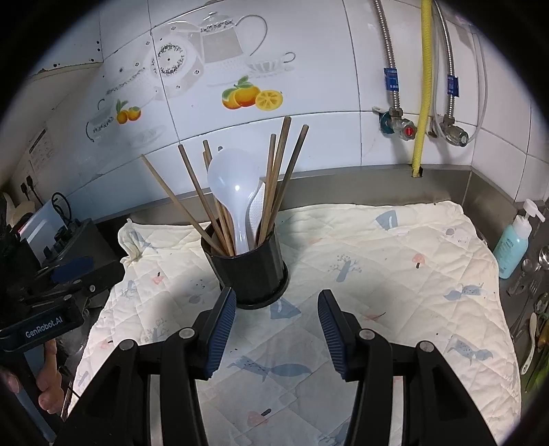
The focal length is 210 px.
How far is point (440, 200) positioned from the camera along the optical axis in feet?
1.239

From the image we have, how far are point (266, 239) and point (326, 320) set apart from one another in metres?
0.161

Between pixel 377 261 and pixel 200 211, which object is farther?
pixel 200 211

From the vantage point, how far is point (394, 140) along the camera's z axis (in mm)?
329

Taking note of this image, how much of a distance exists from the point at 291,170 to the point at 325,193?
16.1 centimetres

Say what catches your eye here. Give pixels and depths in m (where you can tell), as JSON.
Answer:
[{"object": "holder", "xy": [250, 271], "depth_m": 0.258}, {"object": "chopsticks", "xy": [276, 172], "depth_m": 0.217}, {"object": "blue soap bottle", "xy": [513, 244]}]

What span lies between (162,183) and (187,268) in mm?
216

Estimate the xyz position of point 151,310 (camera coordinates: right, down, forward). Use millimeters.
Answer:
(-228, 136, 321)

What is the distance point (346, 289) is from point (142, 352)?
0.288m

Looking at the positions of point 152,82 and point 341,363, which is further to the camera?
point 152,82

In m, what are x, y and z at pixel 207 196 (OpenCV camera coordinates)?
(-0.131, -0.076, 0.383)

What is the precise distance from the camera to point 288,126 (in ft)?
0.638

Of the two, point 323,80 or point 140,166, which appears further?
point 140,166

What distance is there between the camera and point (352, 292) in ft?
0.965

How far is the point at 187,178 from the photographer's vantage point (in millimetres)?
385

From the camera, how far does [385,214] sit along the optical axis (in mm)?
366

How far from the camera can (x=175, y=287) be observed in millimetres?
358

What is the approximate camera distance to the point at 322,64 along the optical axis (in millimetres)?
250
